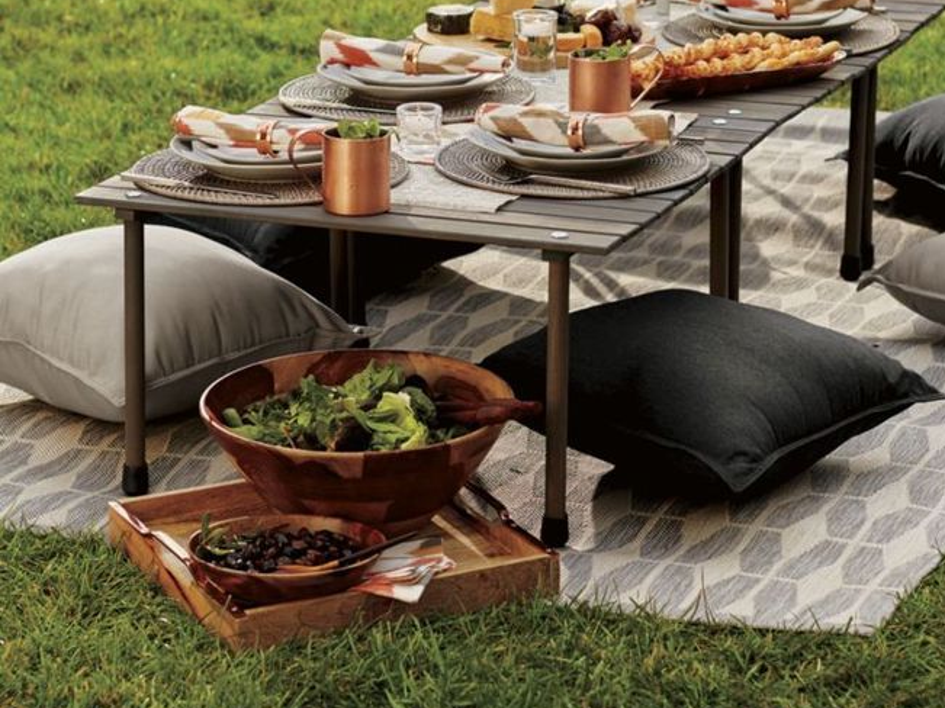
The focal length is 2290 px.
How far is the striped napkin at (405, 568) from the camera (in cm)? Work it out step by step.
Opposite edges: (380, 598), (438, 542)
Physical size ≈ 11.3 cm
Size in the image = √((438 − 380)² + (598 − 542)²) = 81 px
Depth = focal length × physical size / size in the image = 2290 × 11.3 / 81 = 319.5 cm
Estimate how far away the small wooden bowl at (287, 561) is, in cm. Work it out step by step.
Opposite edges: (189, 568), (385, 538)
Physical size ≈ 27.0 cm
Size in the image = √((385 − 189)² + (568 − 538)²) = 198 px
Depth = focal length × physical size / size in the image = 2290 × 27.0 / 198 = 312.3 cm
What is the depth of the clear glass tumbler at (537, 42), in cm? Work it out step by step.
Opposite edges: (536, 9), (534, 75)
Physical size ≈ 11.9 cm
Size in the image = √((536 − 534)² + (75 − 9)²) = 66 px
Depth = focal length × physical size / size in the image = 2290 × 11.9 / 66 = 412.9 cm
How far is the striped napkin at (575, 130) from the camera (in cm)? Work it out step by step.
Opposite edges: (475, 124), (673, 134)
Physical size ≈ 30.8 cm
Size in the image = √((673 − 475)² + (134 − 124)²) = 198 px
Depth = focal length × physical size / size in the image = 2290 × 30.8 / 198 = 356.2 cm
